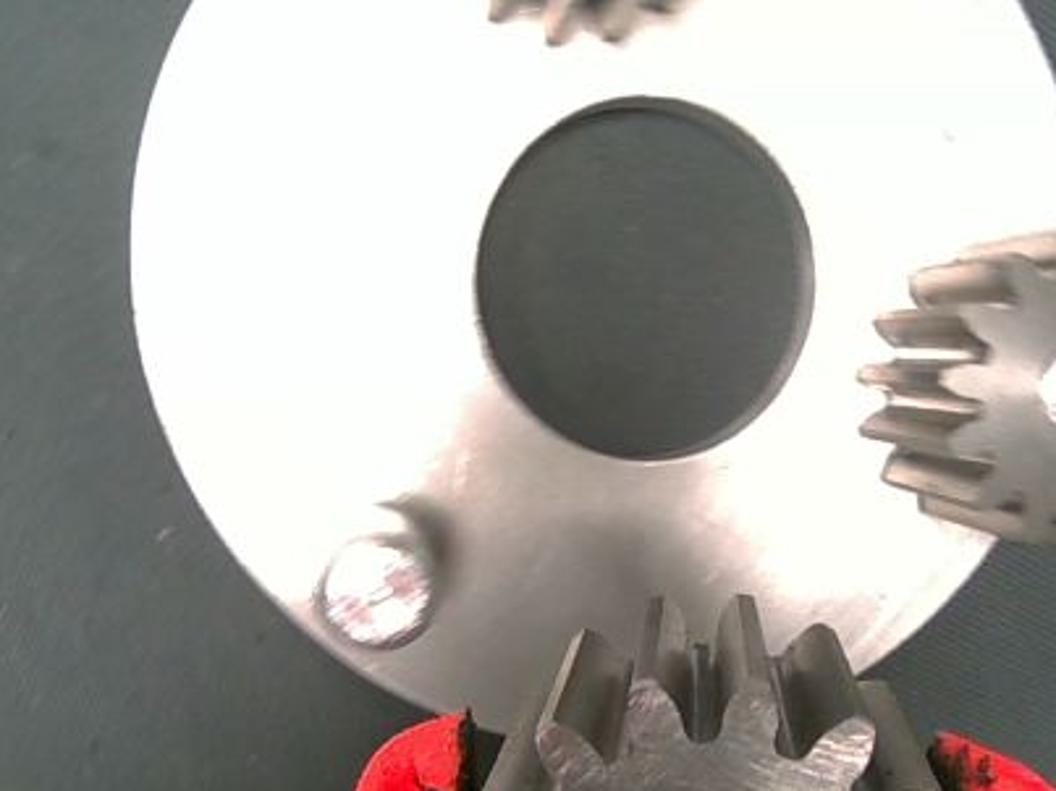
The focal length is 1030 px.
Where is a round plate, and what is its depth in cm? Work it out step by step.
Pixel: (347, 111)
Edges: (134, 301), (905, 301)
Apparent size = 905 - 134 = 771 px
True size ~ 11.2 cm
Depth = focal length * true size / apparent size = 1030 * 11.2 / 771 = 15.0 cm
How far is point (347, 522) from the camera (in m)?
0.147
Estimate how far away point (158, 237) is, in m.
0.137
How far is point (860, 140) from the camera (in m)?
0.152
